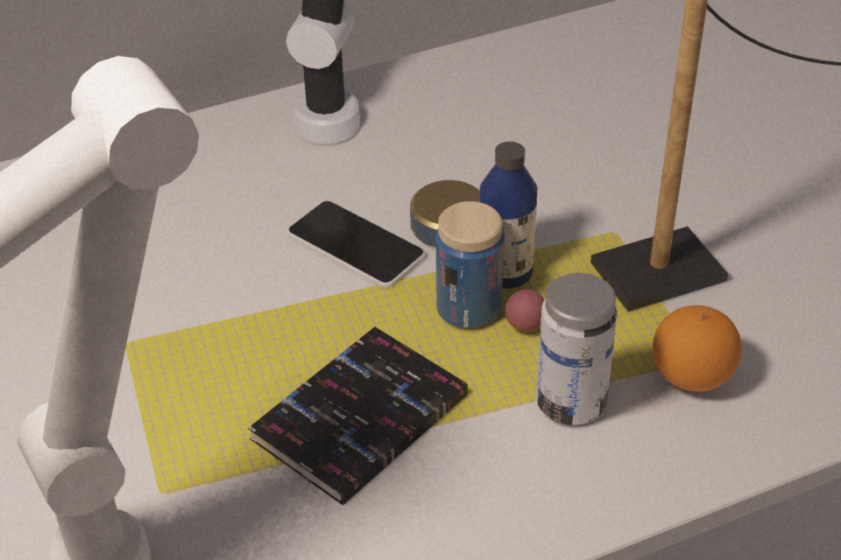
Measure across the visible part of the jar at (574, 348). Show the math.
Physical span ≈ 6.5 cm
Opposite edges: (540, 346), (612, 351)
Apparent span = √((612 − 540)² + (351 − 346)²) = 72 px
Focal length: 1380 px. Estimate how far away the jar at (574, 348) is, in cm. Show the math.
Distance from the camera = focal length × physical span ÷ apparent span = 1380 × 6.5 ÷ 72 = 124.6 cm
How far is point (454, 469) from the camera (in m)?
1.273
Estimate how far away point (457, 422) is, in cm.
131.5
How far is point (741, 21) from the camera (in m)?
1.818
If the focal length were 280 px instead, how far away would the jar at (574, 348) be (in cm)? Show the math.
Distance from the camera = focal length × physical span ÷ apparent span = 280 × 6.5 ÷ 72 = 25.3 cm
